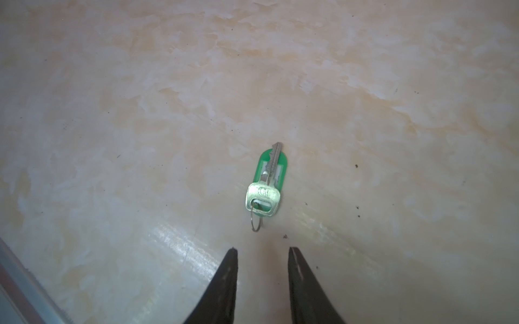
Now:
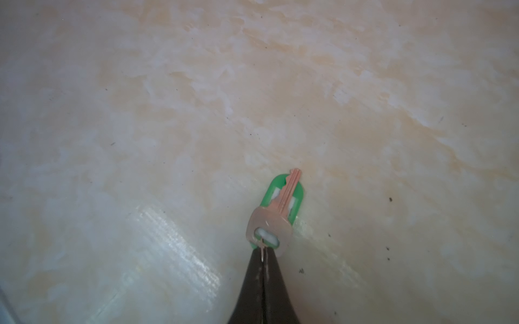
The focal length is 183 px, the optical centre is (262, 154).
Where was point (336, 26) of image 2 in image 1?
[297, 26]
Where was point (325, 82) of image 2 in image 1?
[291, 76]
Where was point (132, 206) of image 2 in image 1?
[139, 204]
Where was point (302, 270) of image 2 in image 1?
[285, 236]
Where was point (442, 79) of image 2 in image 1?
[394, 56]
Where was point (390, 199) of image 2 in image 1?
[356, 166]
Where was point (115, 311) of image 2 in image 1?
[135, 290]
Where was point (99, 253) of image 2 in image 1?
[117, 246]
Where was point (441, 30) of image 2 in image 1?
[389, 13]
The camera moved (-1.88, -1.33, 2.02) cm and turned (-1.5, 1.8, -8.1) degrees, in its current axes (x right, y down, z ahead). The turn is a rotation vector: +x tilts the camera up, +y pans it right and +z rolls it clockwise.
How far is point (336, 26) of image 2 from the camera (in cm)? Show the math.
Match in image 1: (297, 26)
Lens distortion: small, but non-square pixels can throw off triangulation
Estimated depth ≈ 15.7 cm
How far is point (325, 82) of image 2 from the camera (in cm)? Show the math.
Match in image 1: (291, 76)
Lens distortion: small
Without the rotation = (291, 76) rotated by (1.5, -1.8, 8.1) degrees = (297, 75)
Shift in x = 297 - 325 = -28 px
Pixels from centre = 297 - 262 = 35 px
Depth = (focal length × move right - pixels from centre × move ahead) / shift = (183 × (-1.88) - 35 × 2.02) / (-28) = (-344.04 - 70.7) / (-28) = -414.74 / (-28) = 14.8 cm
